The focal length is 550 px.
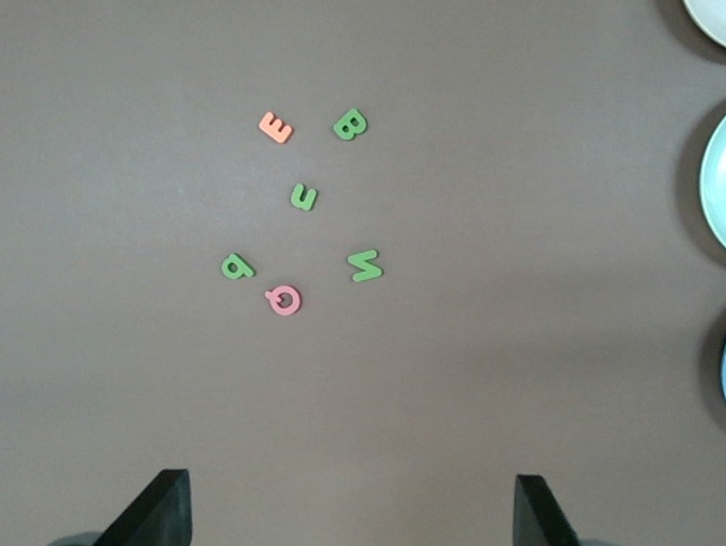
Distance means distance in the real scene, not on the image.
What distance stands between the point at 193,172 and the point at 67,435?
339 millimetres

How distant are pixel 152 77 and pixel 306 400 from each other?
0.385 metres

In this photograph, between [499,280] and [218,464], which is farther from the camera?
[218,464]

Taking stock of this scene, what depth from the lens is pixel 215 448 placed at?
0.635m

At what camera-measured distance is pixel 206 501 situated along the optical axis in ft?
2.108

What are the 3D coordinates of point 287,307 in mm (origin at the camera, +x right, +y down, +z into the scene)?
(-82, 39, 609)

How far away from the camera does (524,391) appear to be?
23.92 inches

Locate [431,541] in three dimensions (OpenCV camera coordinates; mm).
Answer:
(80, 315, 631)

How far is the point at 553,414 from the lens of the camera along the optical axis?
0.608 m

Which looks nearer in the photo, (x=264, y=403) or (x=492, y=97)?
(x=492, y=97)

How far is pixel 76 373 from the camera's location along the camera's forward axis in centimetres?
63.5

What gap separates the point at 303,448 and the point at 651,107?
0.533m

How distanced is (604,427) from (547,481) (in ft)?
0.295

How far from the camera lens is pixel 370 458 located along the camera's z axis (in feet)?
2.053

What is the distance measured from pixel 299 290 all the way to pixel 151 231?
6.85 inches

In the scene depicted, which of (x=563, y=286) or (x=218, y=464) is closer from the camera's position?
(x=563, y=286)

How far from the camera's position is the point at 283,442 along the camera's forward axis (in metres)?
0.630

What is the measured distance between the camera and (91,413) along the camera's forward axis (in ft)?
2.098

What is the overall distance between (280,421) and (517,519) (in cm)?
51.6

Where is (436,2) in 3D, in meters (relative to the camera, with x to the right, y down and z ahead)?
(0.077, -0.279, 0.572)

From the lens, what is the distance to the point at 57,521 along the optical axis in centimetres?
65.5
